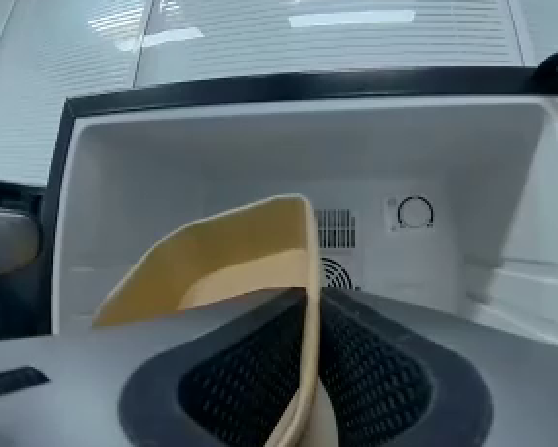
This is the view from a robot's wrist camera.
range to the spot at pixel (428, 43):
56.5cm.
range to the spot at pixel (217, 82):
18.9cm.
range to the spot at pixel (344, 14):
61.7cm.
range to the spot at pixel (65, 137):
22.3cm.
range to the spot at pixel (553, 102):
13.5cm.
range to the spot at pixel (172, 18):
75.7cm.
